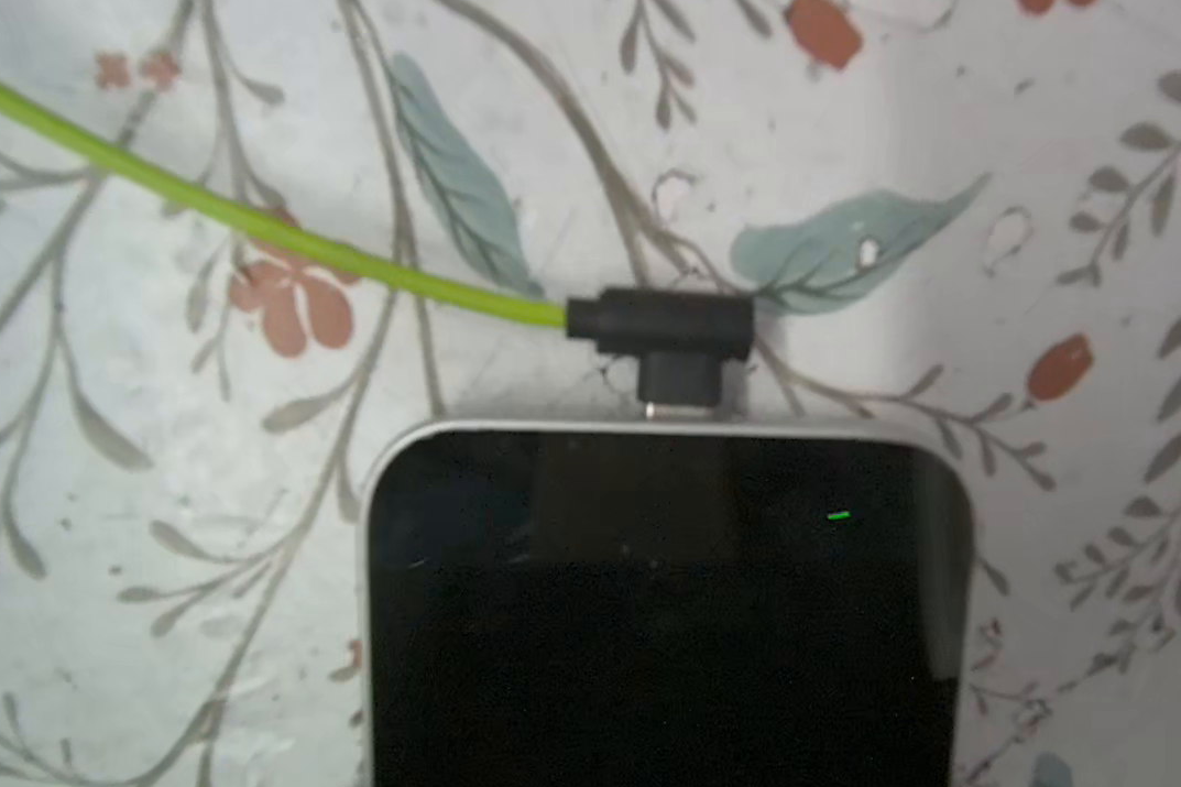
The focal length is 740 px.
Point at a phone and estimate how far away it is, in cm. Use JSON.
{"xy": [666, 614], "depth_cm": 8.6}
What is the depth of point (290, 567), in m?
0.092
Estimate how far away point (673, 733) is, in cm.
8.8
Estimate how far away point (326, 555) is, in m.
0.092
